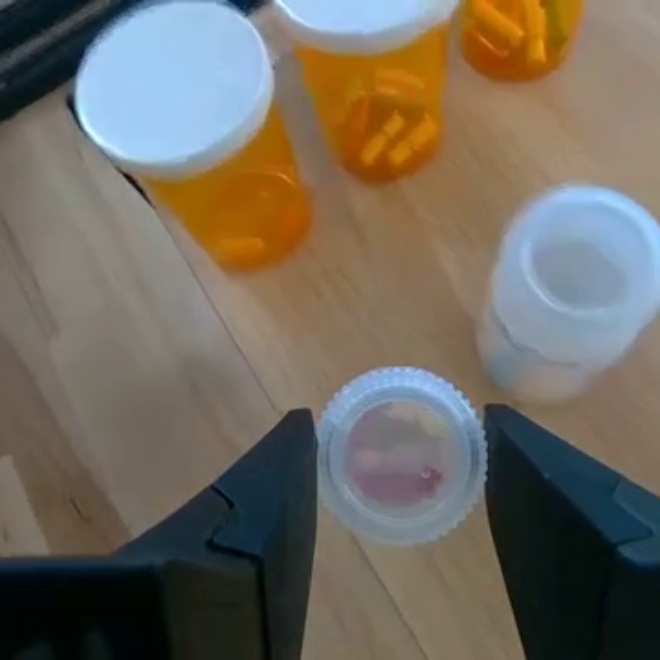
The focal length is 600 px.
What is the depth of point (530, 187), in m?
0.180
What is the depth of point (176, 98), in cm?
12.8
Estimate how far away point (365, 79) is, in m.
0.143
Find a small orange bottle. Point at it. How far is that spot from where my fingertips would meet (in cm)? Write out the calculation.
Where the fingertips would meet: pixel (404, 433), depth: about 10.9 cm
Small orange bottle: pixel (173, 94), depth: about 12.9 cm
Ahead = object depth - fingertip depth = 12.9 - 10.9 = 2.0 cm
Right of the fingertips: about -4.8 cm
Down from the fingertips: about -7.0 cm
Distance = sqrt(ahead^2 + right^2 + down^2) = sqrt(2.0^2 + (-4.8)^2 + (-7.0)^2) = 8.7 cm
